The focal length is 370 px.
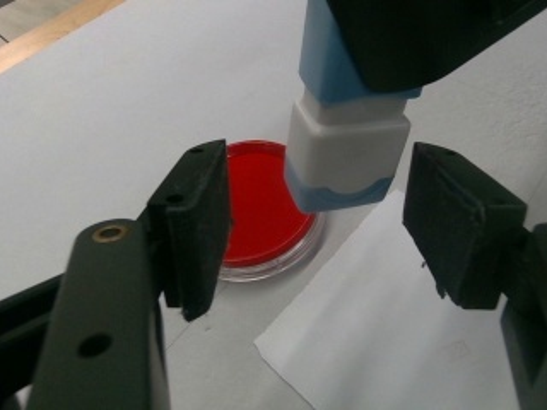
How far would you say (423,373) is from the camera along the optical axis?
143mm

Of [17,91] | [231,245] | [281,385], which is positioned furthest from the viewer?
[17,91]

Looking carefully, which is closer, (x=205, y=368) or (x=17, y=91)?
(x=205, y=368)

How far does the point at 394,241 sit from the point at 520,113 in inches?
4.61

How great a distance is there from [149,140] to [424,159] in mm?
196

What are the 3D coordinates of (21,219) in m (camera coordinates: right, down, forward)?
(-0.149, 0.009, 0.227)

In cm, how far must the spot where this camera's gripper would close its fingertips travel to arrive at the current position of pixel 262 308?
8.3

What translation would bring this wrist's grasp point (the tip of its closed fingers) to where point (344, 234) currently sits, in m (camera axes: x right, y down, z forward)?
(0.025, 0.019, 0.077)

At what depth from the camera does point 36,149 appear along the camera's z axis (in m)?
0.263

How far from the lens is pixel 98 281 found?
0.068 meters

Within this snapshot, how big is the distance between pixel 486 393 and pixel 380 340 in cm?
4.2

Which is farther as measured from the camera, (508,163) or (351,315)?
(508,163)

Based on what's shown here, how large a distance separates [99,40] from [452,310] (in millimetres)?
352

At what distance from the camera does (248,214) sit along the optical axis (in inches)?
7.29

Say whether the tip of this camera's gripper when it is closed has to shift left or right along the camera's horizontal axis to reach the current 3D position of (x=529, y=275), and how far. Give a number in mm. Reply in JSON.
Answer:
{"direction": "right", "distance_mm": 37}

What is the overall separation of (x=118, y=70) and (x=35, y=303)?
0.886 ft

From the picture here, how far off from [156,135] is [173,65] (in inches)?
3.04

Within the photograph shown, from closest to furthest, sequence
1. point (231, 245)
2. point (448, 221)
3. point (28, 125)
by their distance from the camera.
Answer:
point (448, 221) < point (231, 245) < point (28, 125)

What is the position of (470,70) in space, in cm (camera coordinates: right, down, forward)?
(13.0, -8.9, 23.7)

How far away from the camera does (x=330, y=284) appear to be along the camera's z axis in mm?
170

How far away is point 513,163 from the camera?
0.190m

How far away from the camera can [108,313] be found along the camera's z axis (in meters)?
0.062

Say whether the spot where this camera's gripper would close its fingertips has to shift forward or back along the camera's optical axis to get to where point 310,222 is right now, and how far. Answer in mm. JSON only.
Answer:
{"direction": "forward", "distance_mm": 69}

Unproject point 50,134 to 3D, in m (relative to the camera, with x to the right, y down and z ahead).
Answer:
(-0.157, -0.050, 0.270)

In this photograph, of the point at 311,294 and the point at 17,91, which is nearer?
the point at 311,294

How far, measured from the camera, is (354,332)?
0.156 meters

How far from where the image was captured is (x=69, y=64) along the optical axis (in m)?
0.322
